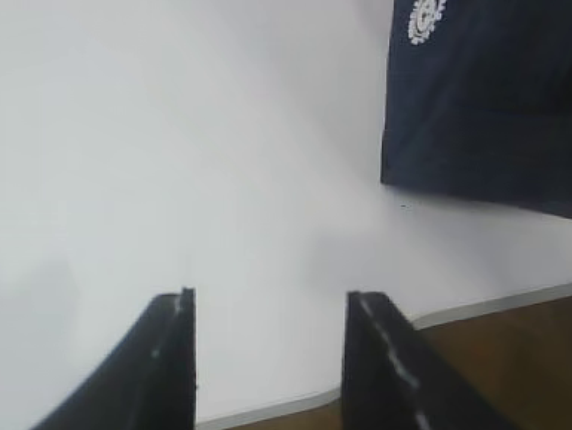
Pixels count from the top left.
To reach the bag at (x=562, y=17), the hand has to go right.
The fingertips would draw level with the bag after a forward move of 17.1 centimetres.
